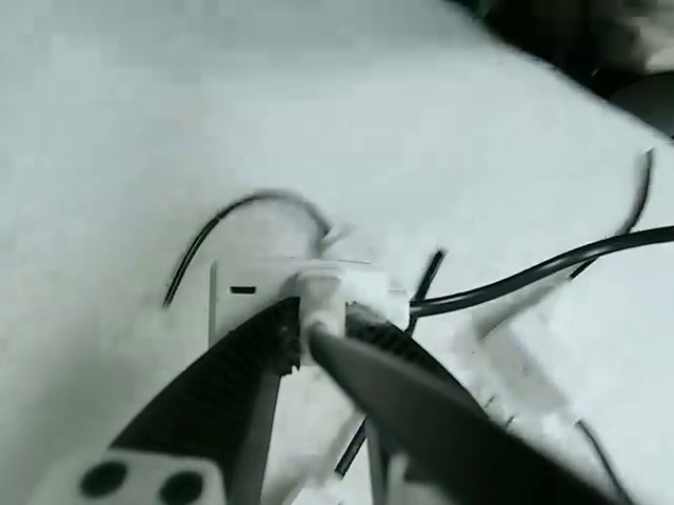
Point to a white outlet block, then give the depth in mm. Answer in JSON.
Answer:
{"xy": [235, 299], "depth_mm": 134}

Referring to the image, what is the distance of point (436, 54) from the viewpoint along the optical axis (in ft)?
1.108

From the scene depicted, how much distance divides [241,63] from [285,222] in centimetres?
12.4

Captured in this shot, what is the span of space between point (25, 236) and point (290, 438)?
0.180 m

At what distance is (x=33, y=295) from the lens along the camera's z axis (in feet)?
0.818

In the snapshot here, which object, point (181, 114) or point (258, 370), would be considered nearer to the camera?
point (258, 370)

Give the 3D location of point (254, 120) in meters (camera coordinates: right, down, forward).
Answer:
(-0.049, -0.081, 0.307)

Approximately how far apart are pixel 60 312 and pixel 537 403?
25.0 cm

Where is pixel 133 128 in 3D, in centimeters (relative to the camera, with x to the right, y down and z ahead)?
(-12.3, -7.3, 29.7)

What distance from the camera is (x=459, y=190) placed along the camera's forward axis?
0.297 m

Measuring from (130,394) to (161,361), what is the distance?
2.0 cm

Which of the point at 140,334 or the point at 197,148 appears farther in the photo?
the point at 197,148

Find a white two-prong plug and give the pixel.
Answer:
(339, 289)

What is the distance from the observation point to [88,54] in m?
0.318

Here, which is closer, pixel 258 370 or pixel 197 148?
pixel 258 370

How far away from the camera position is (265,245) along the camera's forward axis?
0.891 ft

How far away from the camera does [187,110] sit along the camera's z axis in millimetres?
306

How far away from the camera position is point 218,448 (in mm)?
83

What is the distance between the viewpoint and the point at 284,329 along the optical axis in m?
0.120
